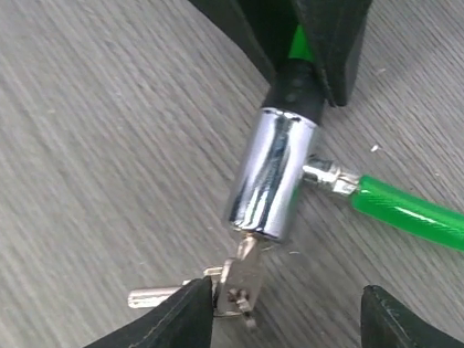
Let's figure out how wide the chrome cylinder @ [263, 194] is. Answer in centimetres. About 2.0 centimetres
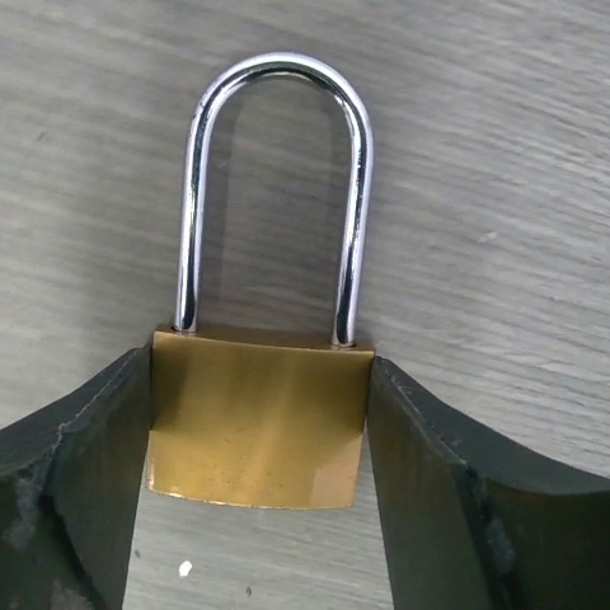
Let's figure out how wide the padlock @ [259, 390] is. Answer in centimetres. About 4.8 centimetres
